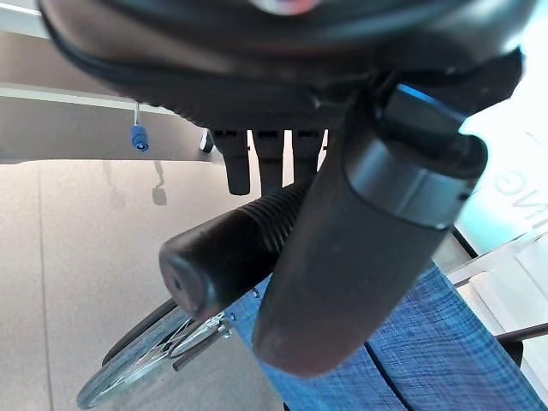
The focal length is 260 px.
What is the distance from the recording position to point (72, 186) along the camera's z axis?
523 mm

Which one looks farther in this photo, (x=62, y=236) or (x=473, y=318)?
(x=62, y=236)

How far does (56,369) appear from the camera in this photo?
14.51 inches

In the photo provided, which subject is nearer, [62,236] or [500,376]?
[500,376]

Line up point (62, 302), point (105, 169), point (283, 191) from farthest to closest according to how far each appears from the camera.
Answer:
point (105, 169) > point (62, 302) > point (283, 191)

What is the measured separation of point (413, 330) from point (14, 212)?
2.092ft

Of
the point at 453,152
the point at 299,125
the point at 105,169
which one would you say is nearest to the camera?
the point at 453,152

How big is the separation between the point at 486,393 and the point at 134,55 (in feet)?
0.811

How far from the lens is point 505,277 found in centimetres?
88.9

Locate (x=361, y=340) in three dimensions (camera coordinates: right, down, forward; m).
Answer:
(0.018, 0.030, 0.063)

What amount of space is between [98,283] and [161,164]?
12.65 inches

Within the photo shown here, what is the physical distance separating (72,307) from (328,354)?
0.514 metres

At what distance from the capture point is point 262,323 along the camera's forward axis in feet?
0.231

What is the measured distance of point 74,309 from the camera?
41.8cm

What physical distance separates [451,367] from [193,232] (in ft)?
0.687

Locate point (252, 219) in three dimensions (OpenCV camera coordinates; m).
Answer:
(-0.010, 0.001, 0.078)

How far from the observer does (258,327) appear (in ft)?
0.241

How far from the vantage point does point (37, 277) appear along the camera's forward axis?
41.9 centimetres

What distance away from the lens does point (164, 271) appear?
69 mm

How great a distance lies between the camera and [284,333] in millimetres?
66

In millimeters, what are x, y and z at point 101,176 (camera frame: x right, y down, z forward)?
(-401, -85, 564)

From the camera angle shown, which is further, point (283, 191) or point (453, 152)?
point (283, 191)

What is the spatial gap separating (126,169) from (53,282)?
28.2 centimetres
